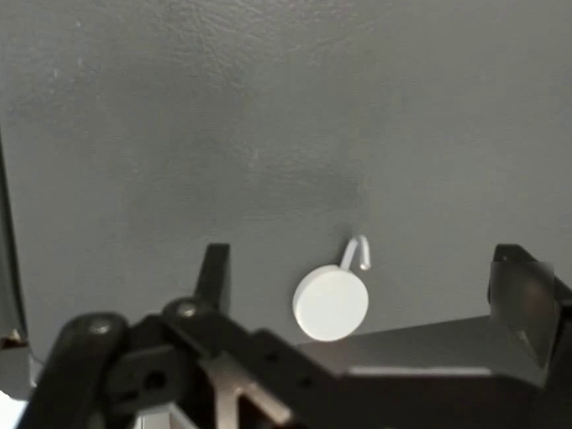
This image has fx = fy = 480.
Q1. Farther one, the spot at pixel (149, 70) or the spot at pixel (389, 278)?
A: the spot at pixel (389, 278)
B: the spot at pixel (149, 70)
A1. A

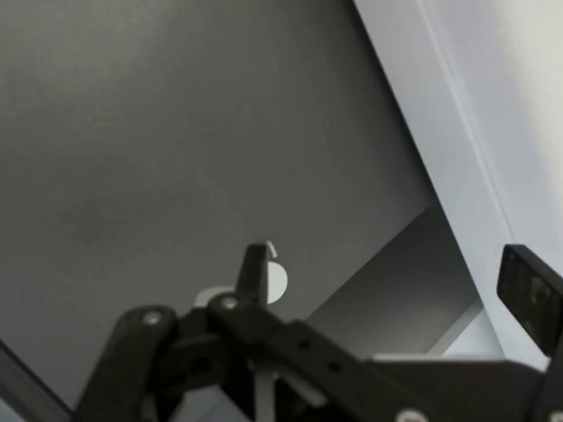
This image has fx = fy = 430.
Q2. Farther one, the spot at pixel (308, 53) or the spot at pixel (53, 164)?
A: the spot at pixel (308, 53)
B: the spot at pixel (53, 164)
A2. A

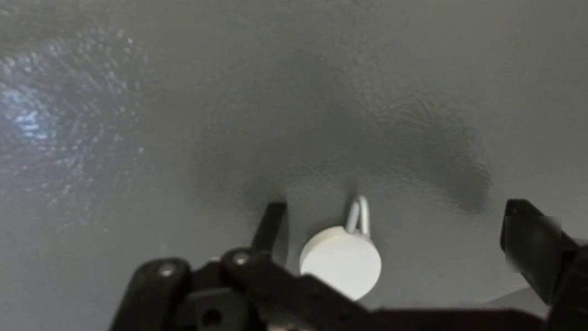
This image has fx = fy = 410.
Q3. Farther one, the spot at pixel (227, 8) or the spot at pixel (532, 106)?
A: the spot at pixel (532, 106)
B: the spot at pixel (227, 8)
A3. A

